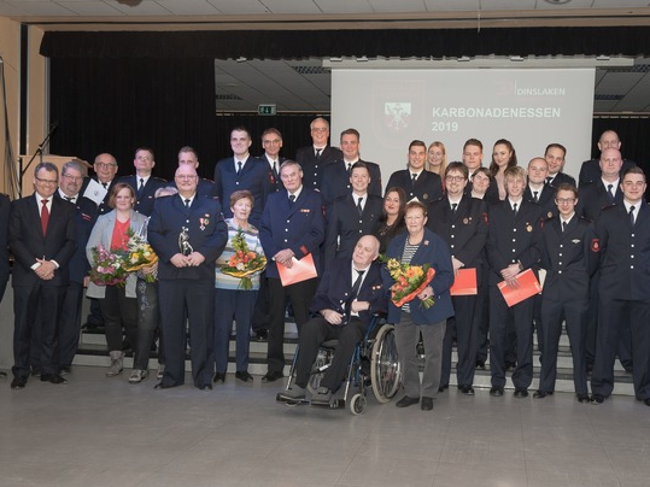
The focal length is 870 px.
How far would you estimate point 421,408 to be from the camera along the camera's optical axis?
5.90 meters

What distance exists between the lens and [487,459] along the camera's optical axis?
460cm

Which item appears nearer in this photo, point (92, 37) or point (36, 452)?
point (36, 452)

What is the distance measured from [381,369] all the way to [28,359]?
2.74 m

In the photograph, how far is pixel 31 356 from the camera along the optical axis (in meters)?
6.80

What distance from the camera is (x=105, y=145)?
11539 millimetres

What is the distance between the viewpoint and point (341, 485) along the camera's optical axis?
409 centimetres

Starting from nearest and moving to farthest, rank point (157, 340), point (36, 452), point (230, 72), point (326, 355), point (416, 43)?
point (36, 452) < point (326, 355) < point (157, 340) < point (416, 43) < point (230, 72)

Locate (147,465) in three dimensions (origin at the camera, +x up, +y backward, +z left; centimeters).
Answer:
(-111, -433, 88)

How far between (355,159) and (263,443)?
3.12 m

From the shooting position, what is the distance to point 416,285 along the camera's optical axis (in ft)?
18.6

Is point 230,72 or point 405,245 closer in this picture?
point 405,245

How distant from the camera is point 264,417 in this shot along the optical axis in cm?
549

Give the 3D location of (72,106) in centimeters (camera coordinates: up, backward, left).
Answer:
(178, -1130, 327)

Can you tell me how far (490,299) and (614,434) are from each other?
1544mm

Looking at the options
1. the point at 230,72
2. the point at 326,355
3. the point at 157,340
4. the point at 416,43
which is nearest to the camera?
the point at 326,355

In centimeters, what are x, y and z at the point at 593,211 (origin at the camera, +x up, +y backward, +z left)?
(25, -680, -213)

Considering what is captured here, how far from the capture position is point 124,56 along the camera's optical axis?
10.5 meters

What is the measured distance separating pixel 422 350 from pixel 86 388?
2663mm

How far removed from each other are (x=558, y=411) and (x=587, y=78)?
501 cm

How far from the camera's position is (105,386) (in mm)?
6504

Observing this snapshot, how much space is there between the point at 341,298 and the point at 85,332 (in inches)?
121

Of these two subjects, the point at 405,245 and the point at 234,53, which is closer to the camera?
the point at 405,245
